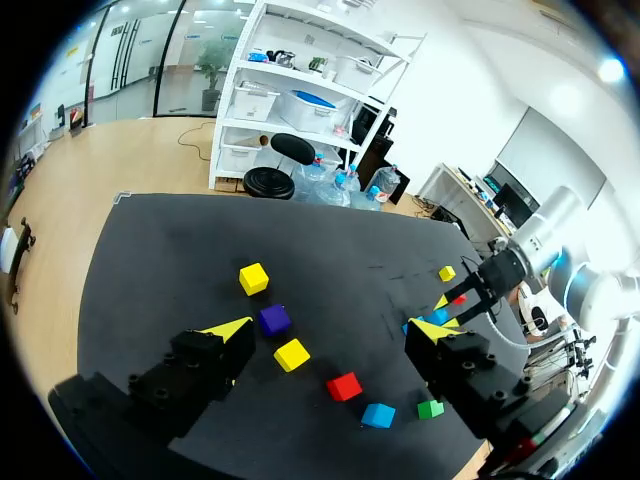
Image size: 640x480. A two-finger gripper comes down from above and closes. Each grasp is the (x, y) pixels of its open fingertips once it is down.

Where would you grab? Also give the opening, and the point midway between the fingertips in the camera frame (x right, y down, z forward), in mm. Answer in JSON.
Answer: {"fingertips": [[248, 308], [254, 260]], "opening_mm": 84, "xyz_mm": [-113, 56, 286]}

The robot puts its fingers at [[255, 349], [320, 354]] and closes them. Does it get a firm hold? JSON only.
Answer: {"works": true}

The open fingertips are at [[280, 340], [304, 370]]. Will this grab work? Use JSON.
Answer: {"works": true}

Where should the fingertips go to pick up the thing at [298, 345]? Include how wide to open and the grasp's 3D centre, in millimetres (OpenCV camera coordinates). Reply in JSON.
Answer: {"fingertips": [[272, 368], [304, 347]], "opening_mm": 54, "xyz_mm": [-51, 144, 236]}

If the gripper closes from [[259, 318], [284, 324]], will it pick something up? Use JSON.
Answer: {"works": false, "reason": "too_narrow"}

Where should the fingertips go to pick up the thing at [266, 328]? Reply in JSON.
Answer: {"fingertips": [[251, 337], [293, 313]]}

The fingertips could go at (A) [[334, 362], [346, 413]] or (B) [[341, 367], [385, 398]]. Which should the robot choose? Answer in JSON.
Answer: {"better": "A", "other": "slips"}

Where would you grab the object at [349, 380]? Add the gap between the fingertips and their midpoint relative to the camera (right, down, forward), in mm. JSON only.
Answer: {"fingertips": [[317, 367], [362, 405]], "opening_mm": 86, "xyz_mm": [13, 189, 231]}

